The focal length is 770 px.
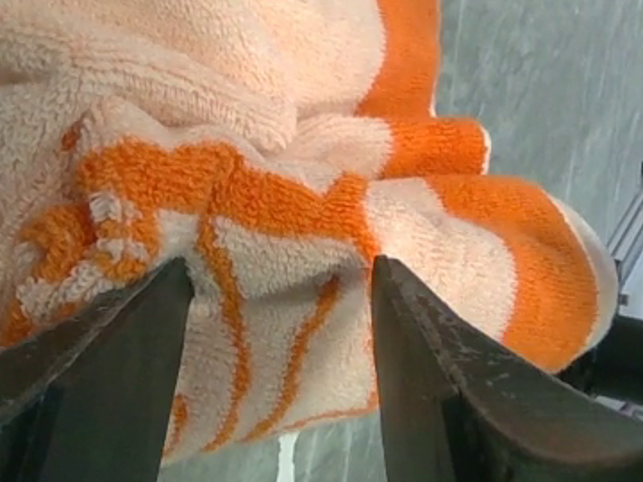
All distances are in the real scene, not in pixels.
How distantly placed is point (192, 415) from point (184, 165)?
54 mm

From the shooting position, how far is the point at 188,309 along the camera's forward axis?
0.483ft

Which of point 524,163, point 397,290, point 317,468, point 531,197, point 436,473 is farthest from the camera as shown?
point 524,163

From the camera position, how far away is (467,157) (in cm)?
23.4

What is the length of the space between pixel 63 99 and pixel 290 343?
66 mm

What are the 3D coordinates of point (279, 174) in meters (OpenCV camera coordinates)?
(-0.008, -0.013, 0.153)

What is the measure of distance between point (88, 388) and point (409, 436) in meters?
0.041

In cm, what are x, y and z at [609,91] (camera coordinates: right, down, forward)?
(21.7, -11.3, 57.8)

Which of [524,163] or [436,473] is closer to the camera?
[436,473]

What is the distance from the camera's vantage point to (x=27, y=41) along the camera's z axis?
130mm

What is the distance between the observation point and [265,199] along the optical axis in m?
0.148

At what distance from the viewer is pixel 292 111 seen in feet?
0.555

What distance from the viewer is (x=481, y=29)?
342 mm

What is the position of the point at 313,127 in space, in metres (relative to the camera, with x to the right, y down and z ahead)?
(-0.002, -0.028, 0.188)

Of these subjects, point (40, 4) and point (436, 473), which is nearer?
point (436, 473)

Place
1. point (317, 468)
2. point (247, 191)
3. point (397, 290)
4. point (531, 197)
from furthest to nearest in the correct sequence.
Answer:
point (317, 468), point (531, 197), point (247, 191), point (397, 290)

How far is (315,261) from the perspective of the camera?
6.08 inches

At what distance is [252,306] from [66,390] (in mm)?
70

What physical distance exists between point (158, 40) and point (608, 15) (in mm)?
481

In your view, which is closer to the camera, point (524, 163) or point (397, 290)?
point (397, 290)

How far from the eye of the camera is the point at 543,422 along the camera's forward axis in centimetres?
7.5

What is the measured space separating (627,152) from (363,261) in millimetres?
584

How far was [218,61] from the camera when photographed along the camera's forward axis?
15.3cm
